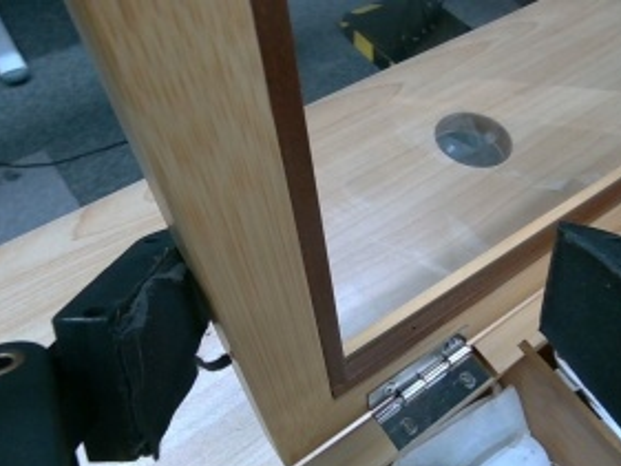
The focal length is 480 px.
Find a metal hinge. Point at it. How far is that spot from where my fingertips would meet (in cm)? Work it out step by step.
Where the fingertips would meet: pixel (385, 273), depth ≈ 11.2 cm
Metal hinge: pixel (416, 398), depth ≈ 14.0 cm
Forward = object depth - fingertip depth = 14.0 - 11.2 = 2.8 cm
Right of the fingertips ≈ 1.2 cm
Down from the fingertips ≈ 3.7 cm
Distance = √(forward² + right² + down²) = √(2.8² + 1.2² + 3.7²) = 4.8 cm
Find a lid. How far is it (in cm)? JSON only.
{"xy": [363, 235], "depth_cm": 26.1}
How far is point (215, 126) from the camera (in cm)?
6.8
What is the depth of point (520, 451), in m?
0.153
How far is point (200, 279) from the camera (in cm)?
8.4
